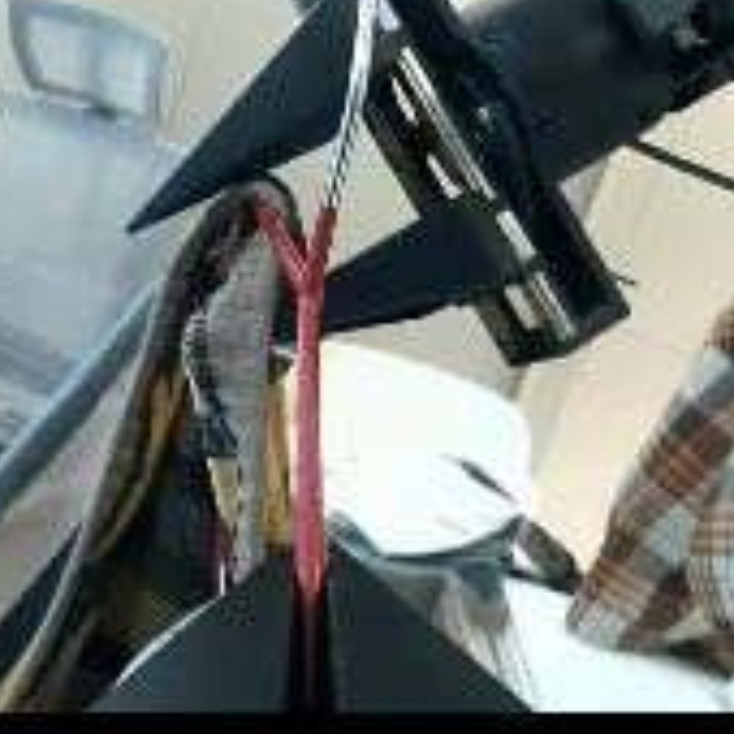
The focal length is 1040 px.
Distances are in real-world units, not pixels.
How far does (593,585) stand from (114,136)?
129.5cm

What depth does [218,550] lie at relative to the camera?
14.8 cm

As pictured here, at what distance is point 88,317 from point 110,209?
0.225m

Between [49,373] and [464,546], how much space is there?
87.6 cm

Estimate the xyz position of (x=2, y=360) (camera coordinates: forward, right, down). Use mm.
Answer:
(1769, -626, -11)

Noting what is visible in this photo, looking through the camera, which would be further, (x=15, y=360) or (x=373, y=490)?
(x=15, y=360)

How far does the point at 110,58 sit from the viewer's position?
194.3 centimetres

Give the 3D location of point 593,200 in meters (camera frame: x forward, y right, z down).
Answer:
(3.465, 0.756, -0.555)

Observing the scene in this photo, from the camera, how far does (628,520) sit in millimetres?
1109

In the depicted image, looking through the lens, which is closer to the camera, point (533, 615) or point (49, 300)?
point (533, 615)

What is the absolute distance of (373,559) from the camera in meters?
1.139

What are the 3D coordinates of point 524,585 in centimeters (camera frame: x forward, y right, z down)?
(122.2, 18.6, 25.7)

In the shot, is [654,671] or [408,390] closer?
[654,671]

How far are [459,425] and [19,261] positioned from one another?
865mm

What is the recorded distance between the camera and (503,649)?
1.059m

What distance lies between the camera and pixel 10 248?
186.8cm

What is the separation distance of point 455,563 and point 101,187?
1.086m

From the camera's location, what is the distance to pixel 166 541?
0.480ft

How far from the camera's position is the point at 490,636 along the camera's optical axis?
108.3 cm

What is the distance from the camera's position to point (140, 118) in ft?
6.413

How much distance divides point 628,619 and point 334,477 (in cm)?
37.0
